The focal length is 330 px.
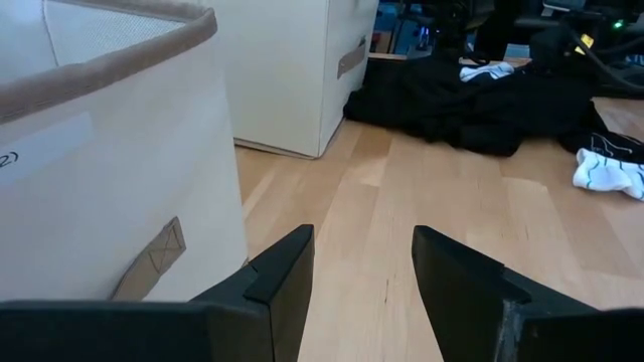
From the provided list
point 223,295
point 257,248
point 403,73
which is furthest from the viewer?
point 403,73

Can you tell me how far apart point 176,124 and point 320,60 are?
0.754 feet

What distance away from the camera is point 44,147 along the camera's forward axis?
102 millimetres

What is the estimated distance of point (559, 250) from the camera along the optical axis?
0.310m

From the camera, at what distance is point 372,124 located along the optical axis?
20.20 inches

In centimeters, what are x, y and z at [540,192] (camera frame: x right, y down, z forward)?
(25.4, 0.9, 37.9)

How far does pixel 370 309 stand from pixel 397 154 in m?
0.241

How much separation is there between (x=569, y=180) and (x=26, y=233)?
0.496 meters

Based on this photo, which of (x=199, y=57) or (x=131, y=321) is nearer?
(x=131, y=321)

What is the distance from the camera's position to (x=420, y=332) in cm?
24.7

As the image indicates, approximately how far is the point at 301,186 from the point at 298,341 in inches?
12.16

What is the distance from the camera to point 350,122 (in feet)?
1.705

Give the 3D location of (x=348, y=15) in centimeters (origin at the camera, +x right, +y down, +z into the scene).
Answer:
(2.9, -20.6, 39.3)

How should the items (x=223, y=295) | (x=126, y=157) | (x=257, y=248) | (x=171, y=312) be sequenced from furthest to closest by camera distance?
(x=257, y=248) → (x=126, y=157) → (x=223, y=295) → (x=171, y=312)

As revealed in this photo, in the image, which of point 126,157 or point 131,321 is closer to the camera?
point 131,321

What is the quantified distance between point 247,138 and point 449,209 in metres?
0.275

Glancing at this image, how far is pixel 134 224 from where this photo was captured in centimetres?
15.2

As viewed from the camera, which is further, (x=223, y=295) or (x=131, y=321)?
(x=223, y=295)

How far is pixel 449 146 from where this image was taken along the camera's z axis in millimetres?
463

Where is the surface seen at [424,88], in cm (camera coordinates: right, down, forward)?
(15.0, -14.5, 48.9)

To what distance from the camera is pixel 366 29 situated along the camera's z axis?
1.675 ft

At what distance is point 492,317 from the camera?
0.061 metres

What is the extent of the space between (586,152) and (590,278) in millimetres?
190
